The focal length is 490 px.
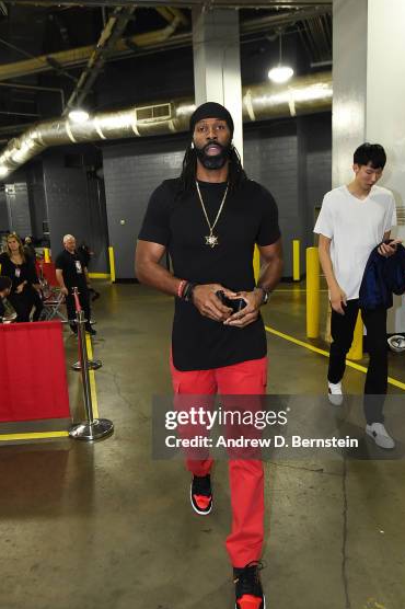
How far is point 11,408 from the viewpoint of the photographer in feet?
13.3

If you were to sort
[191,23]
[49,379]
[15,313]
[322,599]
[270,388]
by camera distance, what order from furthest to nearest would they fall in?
[191,23]
[15,313]
[270,388]
[49,379]
[322,599]

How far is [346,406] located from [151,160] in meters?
11.7

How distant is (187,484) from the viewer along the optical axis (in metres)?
3.09

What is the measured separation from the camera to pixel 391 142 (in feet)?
18.0

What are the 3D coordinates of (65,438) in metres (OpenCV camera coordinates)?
(-1.11, 1.09, 3.94)

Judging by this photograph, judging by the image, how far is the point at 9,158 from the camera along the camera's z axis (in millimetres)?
16764

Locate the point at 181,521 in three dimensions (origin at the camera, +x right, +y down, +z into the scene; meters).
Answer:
(-0.12, 1.21, 2.69)

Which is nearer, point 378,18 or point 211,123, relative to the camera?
point 211,123

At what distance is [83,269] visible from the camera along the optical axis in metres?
7.57

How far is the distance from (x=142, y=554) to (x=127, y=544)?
0.41 feet

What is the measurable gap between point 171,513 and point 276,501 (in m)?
0.63

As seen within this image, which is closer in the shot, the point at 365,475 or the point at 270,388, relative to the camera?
the point at 365,475

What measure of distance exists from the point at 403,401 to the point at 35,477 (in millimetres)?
3072

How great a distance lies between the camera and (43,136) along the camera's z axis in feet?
46.5

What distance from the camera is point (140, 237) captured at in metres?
2.19

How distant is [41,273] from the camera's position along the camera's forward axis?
11031mm

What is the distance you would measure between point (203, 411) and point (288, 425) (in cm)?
189

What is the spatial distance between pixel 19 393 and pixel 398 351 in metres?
4.17

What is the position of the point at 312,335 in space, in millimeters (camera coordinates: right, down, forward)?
(1548, 440, 6854)

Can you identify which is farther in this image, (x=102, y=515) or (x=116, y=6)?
(x=116, y=6)

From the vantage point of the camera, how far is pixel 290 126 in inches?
495

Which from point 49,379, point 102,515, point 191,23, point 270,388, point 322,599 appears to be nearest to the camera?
point 322,599
